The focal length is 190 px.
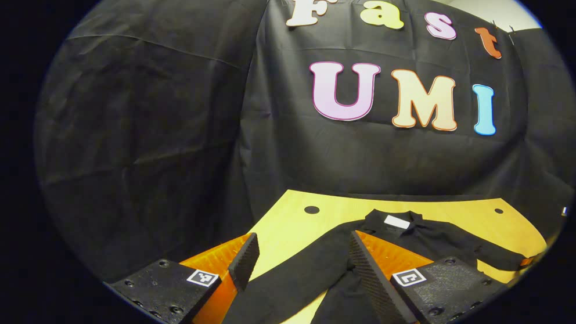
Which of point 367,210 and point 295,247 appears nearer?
point 295,247

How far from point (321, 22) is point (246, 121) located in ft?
2.31

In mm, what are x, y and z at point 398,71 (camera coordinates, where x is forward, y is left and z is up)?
(598, -474, 440)

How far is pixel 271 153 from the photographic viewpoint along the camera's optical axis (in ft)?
3.00

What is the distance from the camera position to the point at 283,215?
54.4 centimetres

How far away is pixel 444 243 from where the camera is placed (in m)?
0.27

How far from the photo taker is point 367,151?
0.72m

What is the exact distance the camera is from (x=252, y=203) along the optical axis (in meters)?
0.97

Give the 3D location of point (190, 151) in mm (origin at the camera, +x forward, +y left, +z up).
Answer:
(575, 338, 34)

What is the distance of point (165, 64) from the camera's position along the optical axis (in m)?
0.40

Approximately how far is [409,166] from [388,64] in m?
0.53

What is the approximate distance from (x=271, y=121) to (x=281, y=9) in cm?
78.7

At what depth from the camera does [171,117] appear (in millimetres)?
476

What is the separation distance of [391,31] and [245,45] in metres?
0.74

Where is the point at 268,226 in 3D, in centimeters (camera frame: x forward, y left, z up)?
(48.9, 5.7, -20.5)

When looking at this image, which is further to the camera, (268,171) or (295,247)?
(268,171)

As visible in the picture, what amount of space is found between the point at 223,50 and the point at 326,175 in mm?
782

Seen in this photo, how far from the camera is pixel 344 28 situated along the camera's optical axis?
0.64 meters

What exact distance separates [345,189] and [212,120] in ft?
2.16

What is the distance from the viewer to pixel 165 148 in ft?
1.55

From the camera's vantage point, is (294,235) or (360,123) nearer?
(294,235)
